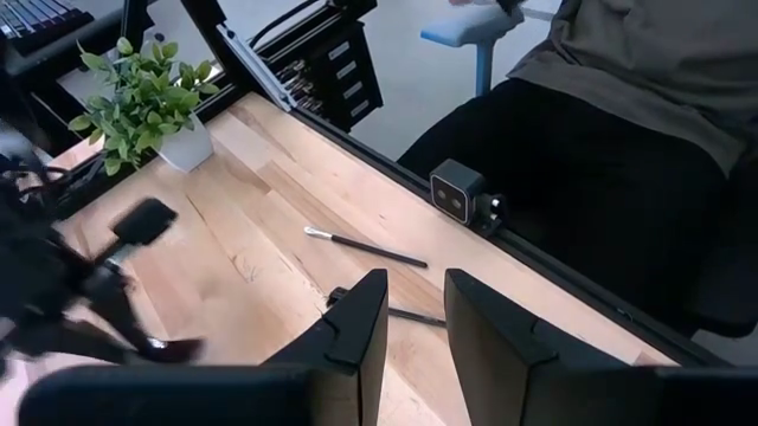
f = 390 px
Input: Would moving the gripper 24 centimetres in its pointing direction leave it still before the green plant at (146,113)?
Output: yes
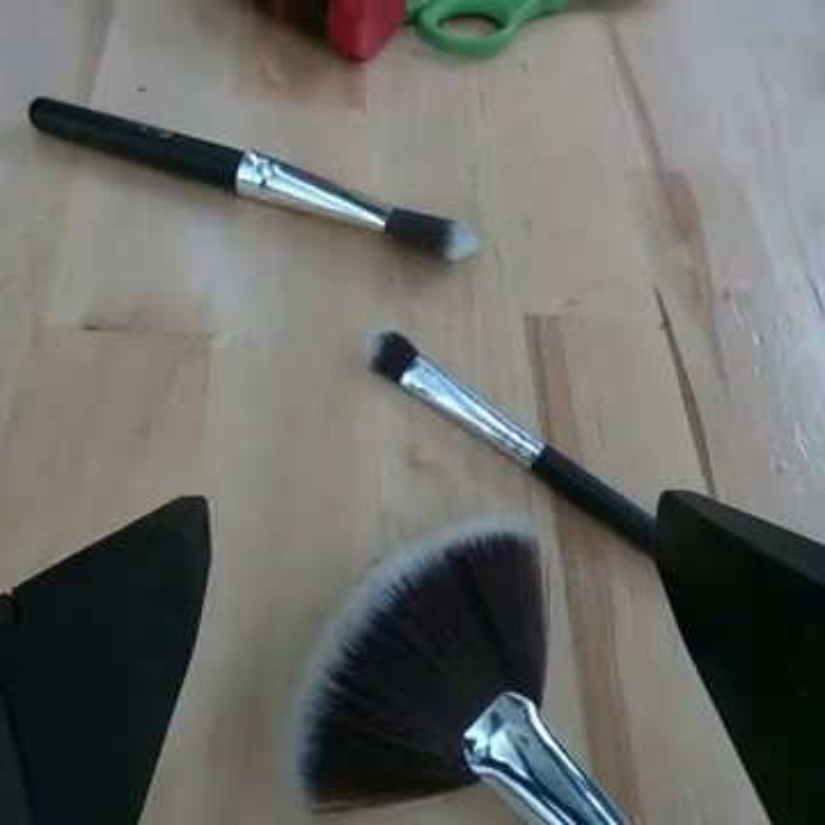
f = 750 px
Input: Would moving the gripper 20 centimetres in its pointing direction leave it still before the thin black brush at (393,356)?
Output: no
